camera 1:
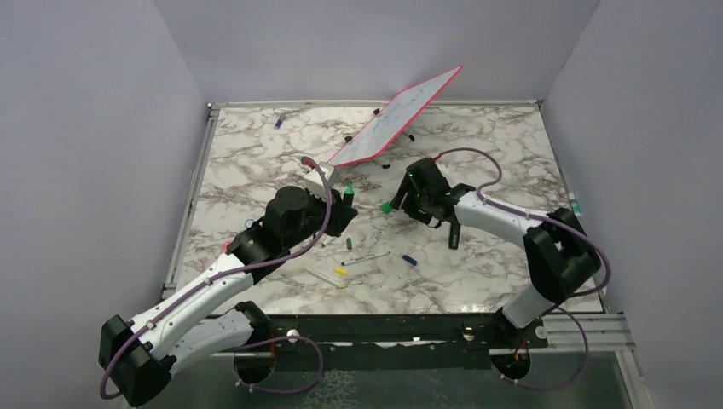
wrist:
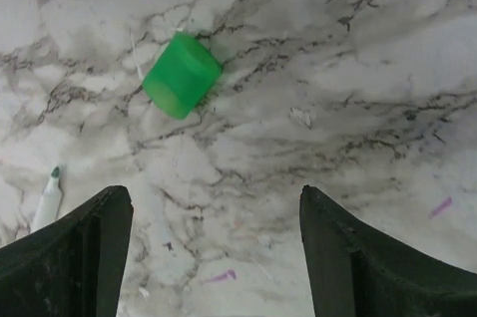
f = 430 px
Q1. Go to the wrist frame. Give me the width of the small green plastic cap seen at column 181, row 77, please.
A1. roughly 2.6 cm

